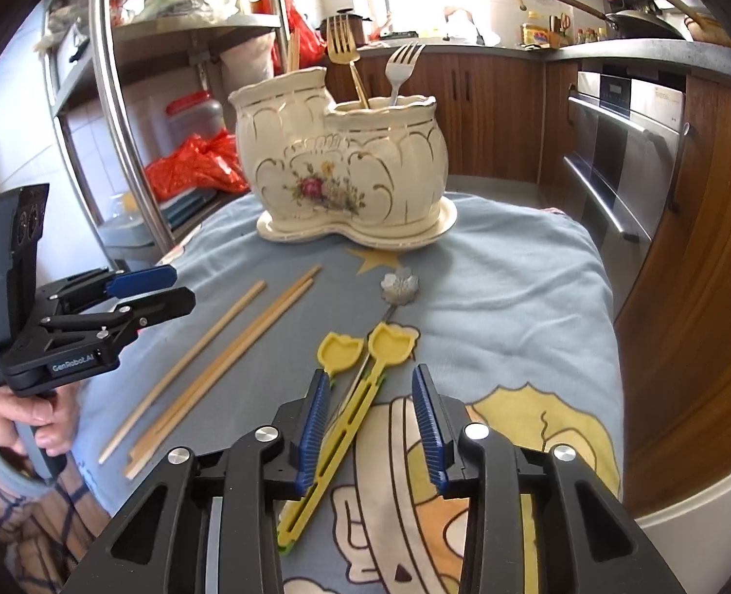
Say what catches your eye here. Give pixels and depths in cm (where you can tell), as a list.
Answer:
- holder [341, 161]: 18.5 cm
- silver fork [400, 64]: 19.1 cm
- oven [624, 156]
- gold fork [347, 45]
- silver spoon [399, 286]: 20.3 cm

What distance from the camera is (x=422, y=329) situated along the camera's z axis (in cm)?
18.0

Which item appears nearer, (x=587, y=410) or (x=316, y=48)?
(x=587, y=410)

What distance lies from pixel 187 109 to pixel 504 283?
2.940ft

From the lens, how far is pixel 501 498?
1.92 inches

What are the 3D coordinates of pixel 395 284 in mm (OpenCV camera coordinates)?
(21, -8, 204)

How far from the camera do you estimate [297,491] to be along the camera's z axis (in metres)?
0.061

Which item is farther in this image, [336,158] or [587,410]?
[336,158]

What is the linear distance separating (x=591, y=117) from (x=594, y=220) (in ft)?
1.006

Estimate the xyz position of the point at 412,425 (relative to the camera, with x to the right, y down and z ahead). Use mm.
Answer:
(22, 62, 135)

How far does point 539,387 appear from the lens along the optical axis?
0.443ft

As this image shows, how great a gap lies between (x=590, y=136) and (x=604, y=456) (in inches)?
34.82

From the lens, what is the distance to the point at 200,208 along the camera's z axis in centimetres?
53.5

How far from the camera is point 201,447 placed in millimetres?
133

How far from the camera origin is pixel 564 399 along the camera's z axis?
0.126m

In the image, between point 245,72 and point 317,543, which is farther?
point 245,72

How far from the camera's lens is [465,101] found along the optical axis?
3.721 ft

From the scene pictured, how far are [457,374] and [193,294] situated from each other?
16.5 cm
